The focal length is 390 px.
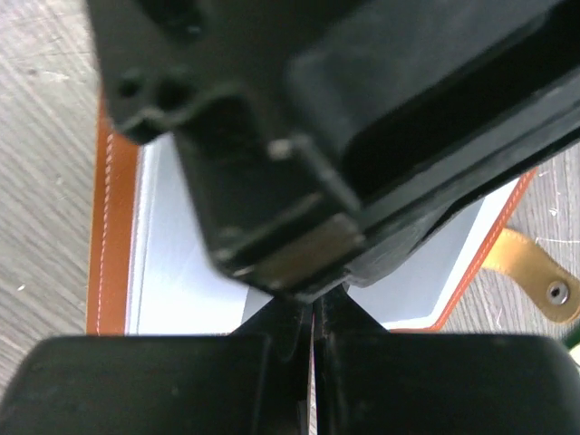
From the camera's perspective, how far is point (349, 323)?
0.281ft

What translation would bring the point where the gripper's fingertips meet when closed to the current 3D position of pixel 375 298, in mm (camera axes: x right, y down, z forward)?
(27, 14, 12)

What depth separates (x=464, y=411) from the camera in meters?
0.029

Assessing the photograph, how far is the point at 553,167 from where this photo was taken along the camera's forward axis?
163mm

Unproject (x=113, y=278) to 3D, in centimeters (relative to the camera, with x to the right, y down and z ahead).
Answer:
(-5.6, 2.0, 13.1)

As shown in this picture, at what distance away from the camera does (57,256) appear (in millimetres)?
130

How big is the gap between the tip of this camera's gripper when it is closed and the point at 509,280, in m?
0.115

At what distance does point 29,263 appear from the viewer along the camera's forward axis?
0.422 feet

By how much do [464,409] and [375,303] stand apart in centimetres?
13.6

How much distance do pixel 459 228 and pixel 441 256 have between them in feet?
0.045

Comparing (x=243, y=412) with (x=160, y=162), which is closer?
(x=243, y=412)

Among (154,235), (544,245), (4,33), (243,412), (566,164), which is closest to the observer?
(243,412)

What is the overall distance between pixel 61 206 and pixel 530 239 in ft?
0.628

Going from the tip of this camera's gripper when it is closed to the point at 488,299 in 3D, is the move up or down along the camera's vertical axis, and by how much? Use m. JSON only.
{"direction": "down", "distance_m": 0.023}

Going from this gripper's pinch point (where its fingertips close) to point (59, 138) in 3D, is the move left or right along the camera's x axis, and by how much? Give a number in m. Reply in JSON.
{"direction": "left", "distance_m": 0.072}

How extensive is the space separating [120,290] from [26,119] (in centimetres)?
5.7

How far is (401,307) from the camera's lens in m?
0.169

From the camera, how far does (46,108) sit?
10.9 centimetres

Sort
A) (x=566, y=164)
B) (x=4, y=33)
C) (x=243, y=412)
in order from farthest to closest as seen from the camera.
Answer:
(x=566, y=164), (x=4, y=33), (x=243, y=412)

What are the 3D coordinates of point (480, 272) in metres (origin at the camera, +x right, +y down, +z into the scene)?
(0.094, 0.027, 0.185)

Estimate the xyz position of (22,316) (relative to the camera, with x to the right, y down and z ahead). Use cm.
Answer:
(-8.9, 3.3, 13.7)

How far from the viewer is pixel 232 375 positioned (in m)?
0.032

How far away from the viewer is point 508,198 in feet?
0.500

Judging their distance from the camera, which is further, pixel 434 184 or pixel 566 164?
pixel 566 164

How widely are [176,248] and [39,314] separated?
55 millimetres
